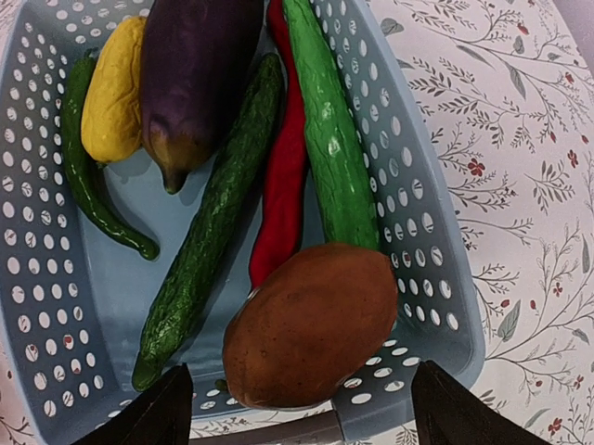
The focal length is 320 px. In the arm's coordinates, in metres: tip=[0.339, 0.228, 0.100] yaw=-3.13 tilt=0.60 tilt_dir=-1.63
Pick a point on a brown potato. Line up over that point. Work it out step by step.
Brown potato: pixel (320, 315)
Where the gripper would land: (301, 374)
Offset right in the picture ≈ 0.007 m
Offset up in the picture ≈ 0.021 m
Picture right, in the arm's axes = (cos(yaw), sin(yaw)) = (cos(-3.13), sin(-3.13)) = (-1.000, -0.012)
Picture up, in the arm's axes = (-sin(yaw), cos(yaw)) = (0.012, -1.000)
Move = offset right · picture right + offset up · picture up = 0.007 · (-1.000, -0.012) + 0.021 · (0.012, -1.000) = (-0.007, -0.021) m
Goal = tip + move = (0.339, 0.228) + (-0.007, -0.021) = (0.332, 0.207) m
Distance to move = √((-0.007)² + (-0.021)²) = 0.022 m
Lined up to begin with (within 0.02 m)? 0.022 ≥ 0.02, so no
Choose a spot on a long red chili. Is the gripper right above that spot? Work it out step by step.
Long red chili: pixel (279, 236)
Where the gripper would land: (301, 374)
Offset right in the picture ≈ -0.007 m
Offset up in the picture ≈ 0.055 m
Picture right, in the arm's axes = (cos(yaw), sin(yaw)) = (cos(-3.13), sin(-3.13)) = (-1.000, -0.012)
Picture up, in the arm's axes = (-sin(yaw), cos(yaw)) = (0.012, -1.000)
Move = offset right · picture right + offset up · picture up = -0.007 · (-1.000, -0.012) + 0.055 · (0.012, -1.000) = (0.008, -0.055) m
Goal = tip + move = (0.339, 0.228) + (0.008, -0.055) = (0.347, 0.173) m
Distance to move = √(0.008² + (-0.055)²) = 0.056 m
Lined up (within 0.02 m)? 0.056 ≥ 0.02, so no
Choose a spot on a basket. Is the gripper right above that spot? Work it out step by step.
Basket: pixel (77, 291)
Where the gripper would land: (301, 374)
Offset right in the picture ≈ -0.137 m
Offset up in the picture ≈ 0.023 m
Picture right, in the arm's axes = (cos(yaw), sin(yaw)) = (cos(-3.13), sin(-3.13)) = (-1.000, -0.012)
Picture up, in the arm's axes = (-sin(yaw), cos(yaw)) = (0.012, -1.000)
Move = offset right · picture right + offset up · picture up = -0.137 · (-1.000, -0.012) + 0.023 · (0.012, -1.000) = (0.137, -0.021) m
Goal = tip + move = (0.339, 0.228) + (0.137, -0.021) = (0.476, 0.207) m
Distance to move = √(0.137² + (-0.021)²) = 0.139 m
Lined up (within 0.02 m)? 0.139 ≥ 0.02, so no
